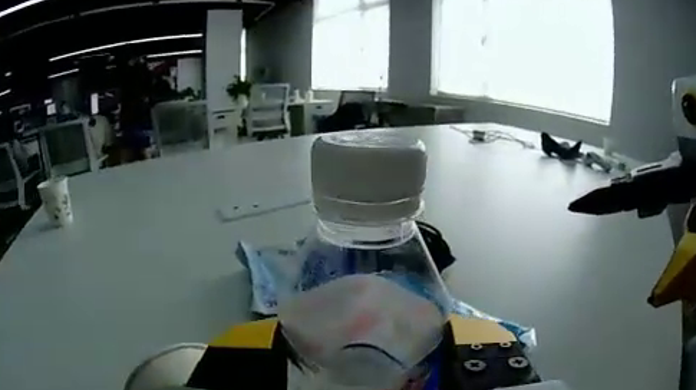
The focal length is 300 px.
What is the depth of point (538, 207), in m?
0.496
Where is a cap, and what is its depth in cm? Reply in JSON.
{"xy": [366, 171], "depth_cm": 7.1}
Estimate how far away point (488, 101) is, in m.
2.336
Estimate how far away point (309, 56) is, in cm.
437.1
